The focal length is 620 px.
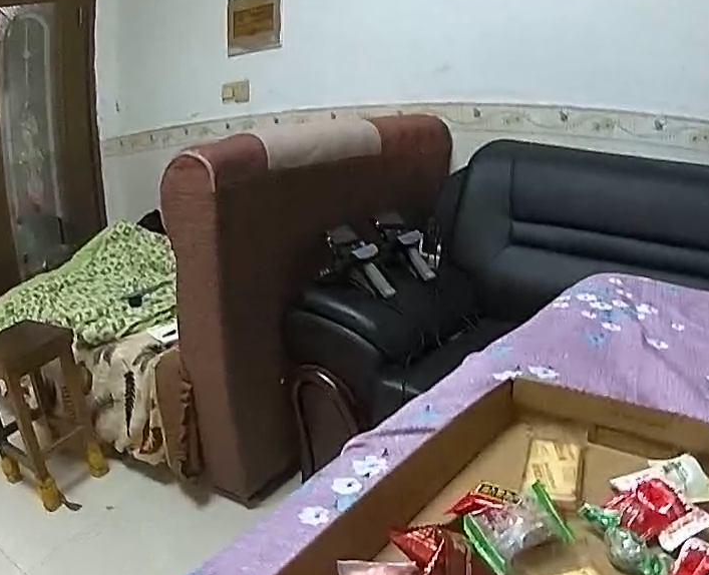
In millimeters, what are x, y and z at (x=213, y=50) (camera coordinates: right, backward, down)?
(-669, -2584, -1070)

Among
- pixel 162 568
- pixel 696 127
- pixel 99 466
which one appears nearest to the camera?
pixel 162 568

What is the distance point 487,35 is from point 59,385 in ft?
5.720

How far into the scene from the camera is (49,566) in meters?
1.406

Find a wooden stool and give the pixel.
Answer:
(32, 403)

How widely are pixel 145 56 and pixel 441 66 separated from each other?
5.439 feet

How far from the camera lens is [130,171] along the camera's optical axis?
3.103 meters

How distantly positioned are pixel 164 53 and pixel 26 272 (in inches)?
49.36

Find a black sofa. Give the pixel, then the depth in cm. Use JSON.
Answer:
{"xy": [659, 242], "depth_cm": 145.8}

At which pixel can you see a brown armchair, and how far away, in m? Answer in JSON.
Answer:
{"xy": [298, 252], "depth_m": 1.490}

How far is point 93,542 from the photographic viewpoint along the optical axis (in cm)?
148.9

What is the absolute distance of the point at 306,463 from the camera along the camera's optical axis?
1591 mm

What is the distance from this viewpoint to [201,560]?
139.6 cm

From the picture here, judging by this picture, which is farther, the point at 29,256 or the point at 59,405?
the point at 29,256

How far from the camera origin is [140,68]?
114.36 inches

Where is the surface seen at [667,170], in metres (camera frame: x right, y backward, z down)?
(0.808, -1.486, -0.347)

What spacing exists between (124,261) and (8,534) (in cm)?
121.1

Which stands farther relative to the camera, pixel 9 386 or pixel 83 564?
pixel 9 386

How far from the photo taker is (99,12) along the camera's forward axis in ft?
9.655

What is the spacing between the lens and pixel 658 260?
1441mm
